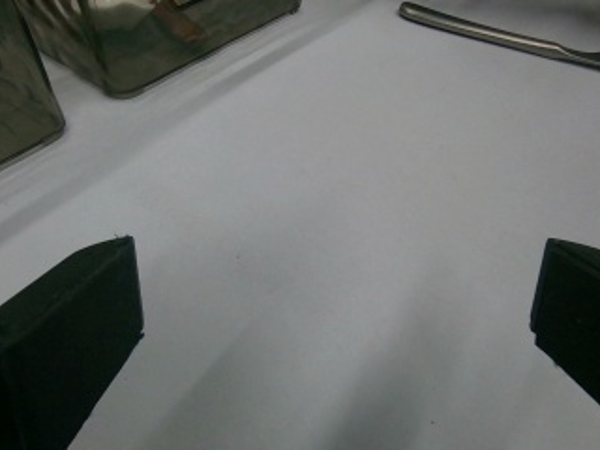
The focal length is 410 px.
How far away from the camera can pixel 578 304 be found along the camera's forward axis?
0.073 metres

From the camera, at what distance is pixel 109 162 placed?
0.169m

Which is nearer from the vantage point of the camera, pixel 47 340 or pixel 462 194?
pixel 47 340

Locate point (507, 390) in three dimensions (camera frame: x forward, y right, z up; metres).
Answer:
(0.129, 0.066, -0.053)

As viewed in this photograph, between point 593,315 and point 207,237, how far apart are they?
0.390ft

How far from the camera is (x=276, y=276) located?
145mm

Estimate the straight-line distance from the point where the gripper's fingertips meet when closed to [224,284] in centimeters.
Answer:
4.7

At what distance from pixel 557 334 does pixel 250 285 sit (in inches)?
3.63

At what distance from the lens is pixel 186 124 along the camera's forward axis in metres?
0.189

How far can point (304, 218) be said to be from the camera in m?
0.162

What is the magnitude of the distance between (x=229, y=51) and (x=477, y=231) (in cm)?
16.4

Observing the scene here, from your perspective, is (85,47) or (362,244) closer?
(362,244)

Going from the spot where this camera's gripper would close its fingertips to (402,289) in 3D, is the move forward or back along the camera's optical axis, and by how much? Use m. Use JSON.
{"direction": "forward", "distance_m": 0.034}

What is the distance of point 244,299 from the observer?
0.138 meters

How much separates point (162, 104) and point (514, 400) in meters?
0.188

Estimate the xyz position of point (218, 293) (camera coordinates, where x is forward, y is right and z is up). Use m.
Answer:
(0.138, -0.028, -0.023)

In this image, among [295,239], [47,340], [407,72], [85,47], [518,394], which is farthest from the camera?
[407,72]

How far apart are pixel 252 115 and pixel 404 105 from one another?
8.2 centimetres

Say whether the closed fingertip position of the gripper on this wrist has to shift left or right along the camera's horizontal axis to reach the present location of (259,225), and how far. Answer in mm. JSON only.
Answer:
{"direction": "left", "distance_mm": 25}

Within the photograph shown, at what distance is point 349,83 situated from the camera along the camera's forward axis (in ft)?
0.737

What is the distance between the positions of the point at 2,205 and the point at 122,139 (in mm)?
53

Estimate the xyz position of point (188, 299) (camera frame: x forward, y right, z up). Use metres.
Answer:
(0.136, -0.037, -0.025)

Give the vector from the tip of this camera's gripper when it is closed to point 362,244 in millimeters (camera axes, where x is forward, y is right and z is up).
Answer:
(44, 15, 0)

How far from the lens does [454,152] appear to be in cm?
19.8

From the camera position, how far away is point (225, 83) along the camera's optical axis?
21.2 cm

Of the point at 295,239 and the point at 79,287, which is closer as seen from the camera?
the point at 79,287

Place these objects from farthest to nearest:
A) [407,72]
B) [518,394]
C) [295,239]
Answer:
[407,72], [295,239], [518,394]
